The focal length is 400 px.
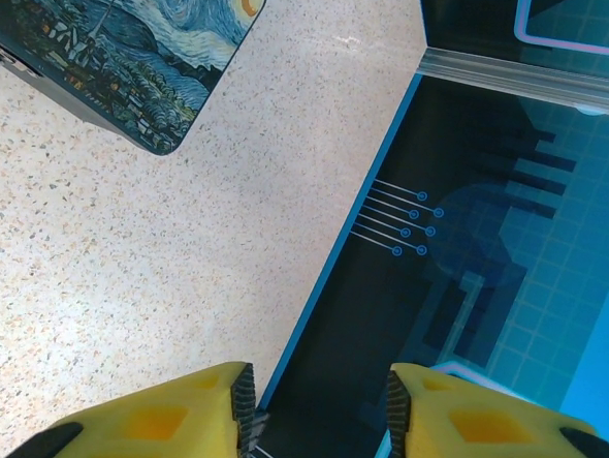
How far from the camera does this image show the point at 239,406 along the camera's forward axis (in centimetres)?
7.8

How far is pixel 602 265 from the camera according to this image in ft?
1.955

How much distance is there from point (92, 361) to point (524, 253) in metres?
0.621

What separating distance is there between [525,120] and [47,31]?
2.403 ft

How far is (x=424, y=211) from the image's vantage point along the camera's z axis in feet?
2.366

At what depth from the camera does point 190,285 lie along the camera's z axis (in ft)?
1.347

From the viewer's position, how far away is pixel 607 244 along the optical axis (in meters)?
0.600

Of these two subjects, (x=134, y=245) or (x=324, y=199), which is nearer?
(x=134, y=245)

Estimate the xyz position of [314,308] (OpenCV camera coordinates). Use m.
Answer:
(0.019, 0.149, 0.751)

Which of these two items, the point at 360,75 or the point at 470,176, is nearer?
the point at 360,75

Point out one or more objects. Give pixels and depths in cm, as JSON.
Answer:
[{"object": "counter", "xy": [138, 276], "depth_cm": 34.7}]

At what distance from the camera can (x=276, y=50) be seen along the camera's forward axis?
1.281ft

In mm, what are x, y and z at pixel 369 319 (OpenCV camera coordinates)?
(115, 161, 708)

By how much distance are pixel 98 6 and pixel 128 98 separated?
41 millimetres

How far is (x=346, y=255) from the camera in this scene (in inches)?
29.61

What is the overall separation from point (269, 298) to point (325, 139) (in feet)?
0.762

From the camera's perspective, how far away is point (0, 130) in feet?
0.737

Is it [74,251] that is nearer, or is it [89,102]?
[89,102]
